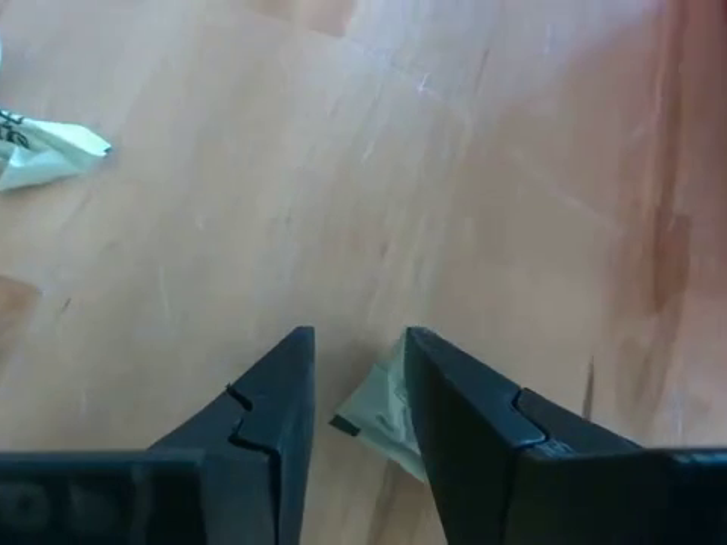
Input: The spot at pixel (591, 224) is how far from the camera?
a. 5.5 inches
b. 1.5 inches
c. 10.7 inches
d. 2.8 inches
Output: a
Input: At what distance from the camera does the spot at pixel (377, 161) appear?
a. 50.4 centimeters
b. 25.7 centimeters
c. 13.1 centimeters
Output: c
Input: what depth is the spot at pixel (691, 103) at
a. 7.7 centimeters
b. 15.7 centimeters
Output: b
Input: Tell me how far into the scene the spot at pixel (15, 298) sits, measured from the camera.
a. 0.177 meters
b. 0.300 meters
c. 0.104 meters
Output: c
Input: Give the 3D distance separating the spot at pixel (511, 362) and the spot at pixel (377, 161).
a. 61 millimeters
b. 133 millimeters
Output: a
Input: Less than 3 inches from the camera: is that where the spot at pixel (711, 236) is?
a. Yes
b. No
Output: b
